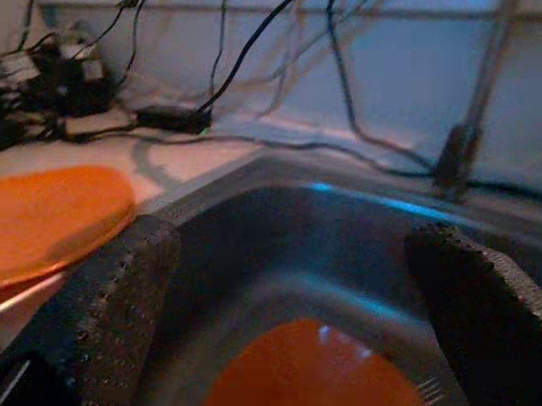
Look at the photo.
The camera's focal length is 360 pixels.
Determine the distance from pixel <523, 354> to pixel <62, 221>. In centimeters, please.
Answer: 39 cm
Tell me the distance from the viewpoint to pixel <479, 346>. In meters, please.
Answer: 0.07 m
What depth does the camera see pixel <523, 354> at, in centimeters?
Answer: 6 cm
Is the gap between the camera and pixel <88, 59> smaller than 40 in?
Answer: yes
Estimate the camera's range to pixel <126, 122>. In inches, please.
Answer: 27 in
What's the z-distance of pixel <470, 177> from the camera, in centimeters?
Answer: 46 cm
